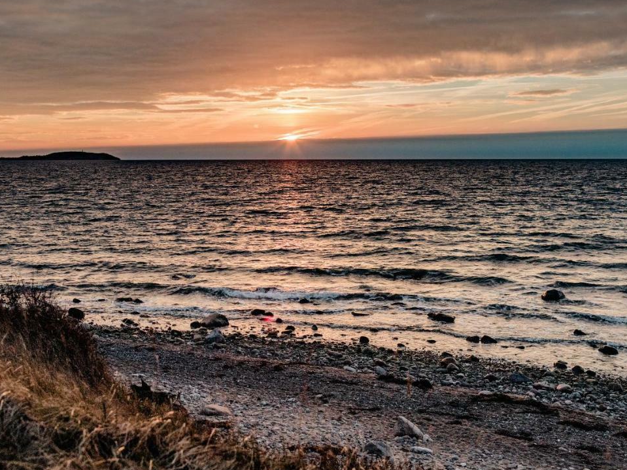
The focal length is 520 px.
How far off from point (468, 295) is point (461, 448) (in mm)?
12843

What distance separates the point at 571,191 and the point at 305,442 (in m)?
80.0

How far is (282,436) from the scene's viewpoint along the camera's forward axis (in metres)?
8.79

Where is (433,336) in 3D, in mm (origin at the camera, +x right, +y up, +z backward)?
(3614, -3095, -16298)

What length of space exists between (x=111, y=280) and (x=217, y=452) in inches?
766

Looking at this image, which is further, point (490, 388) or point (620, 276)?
point (620, 276)

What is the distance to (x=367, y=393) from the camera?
37.3 feet

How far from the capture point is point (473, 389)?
1216cm

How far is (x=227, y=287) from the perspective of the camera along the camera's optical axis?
21932 millimetres

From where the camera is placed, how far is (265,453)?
5.73m

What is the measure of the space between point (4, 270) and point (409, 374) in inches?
806

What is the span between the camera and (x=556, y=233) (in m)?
37.3

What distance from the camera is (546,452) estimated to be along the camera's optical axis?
30.1 ft

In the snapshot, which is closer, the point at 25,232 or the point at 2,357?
the point at 2,357

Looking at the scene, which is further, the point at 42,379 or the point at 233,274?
the point at 233,274

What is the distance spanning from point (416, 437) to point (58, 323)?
6.82 metres

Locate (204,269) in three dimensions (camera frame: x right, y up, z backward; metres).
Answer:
(-5.28, -1.68, -25.21)

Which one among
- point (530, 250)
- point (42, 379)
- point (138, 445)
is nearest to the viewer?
point (138, 445)

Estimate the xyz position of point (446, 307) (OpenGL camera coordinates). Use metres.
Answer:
(4.85, -2.65, -19.60)

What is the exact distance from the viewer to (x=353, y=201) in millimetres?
66207

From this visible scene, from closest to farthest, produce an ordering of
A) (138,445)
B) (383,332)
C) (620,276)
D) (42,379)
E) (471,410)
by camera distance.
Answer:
1. (138,445)
2. (42,379)
3. (471,410)
4. (383,332)
5. (620,276)

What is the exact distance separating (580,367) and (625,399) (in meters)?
2.01

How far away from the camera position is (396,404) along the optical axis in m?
10.8
